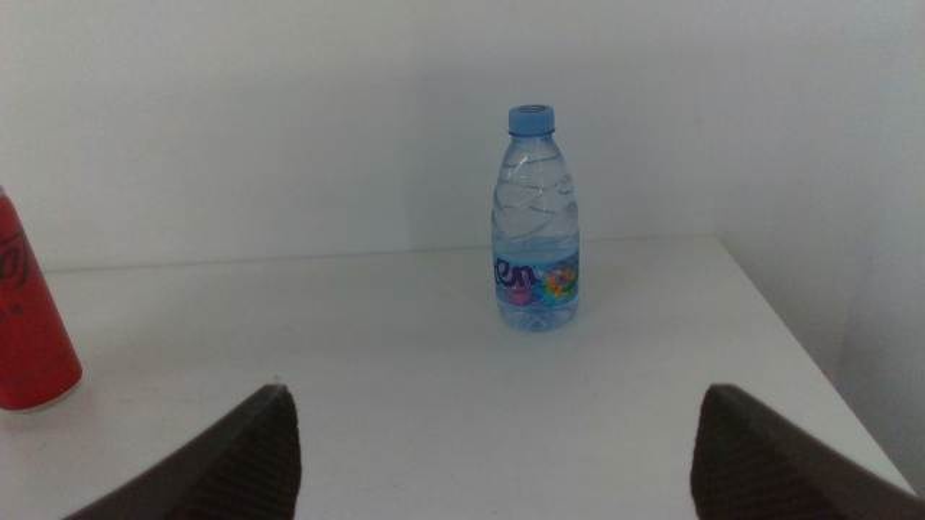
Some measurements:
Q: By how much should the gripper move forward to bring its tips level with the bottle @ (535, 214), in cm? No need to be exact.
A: 34 cm.
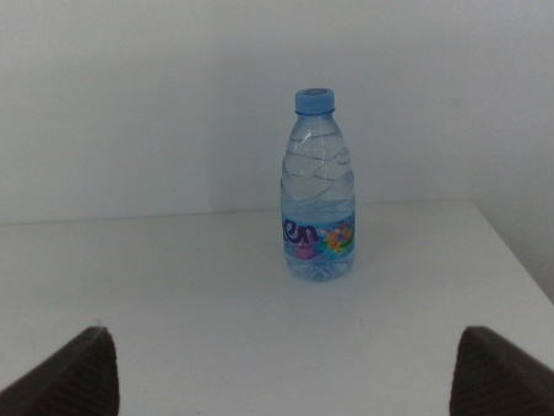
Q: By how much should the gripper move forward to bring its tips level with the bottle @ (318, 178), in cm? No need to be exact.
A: 34 cm.
